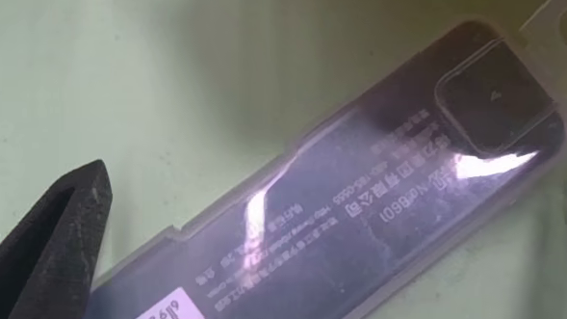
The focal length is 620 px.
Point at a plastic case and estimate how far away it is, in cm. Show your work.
Position in the image: (251, 284)
Edge pixels: (269, 164), (377, 305)
Apparent size = sqrt((377 - 269)^2 + (305 - 164)^2) = 178 px
Actual size ≈ 3.4 cm
Distance = focal length * actual size / apparent size = 620 * 3.4 / 178 = 11.8 cm
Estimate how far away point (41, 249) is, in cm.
9.6
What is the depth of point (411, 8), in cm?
14.1
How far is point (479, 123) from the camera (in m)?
0.123
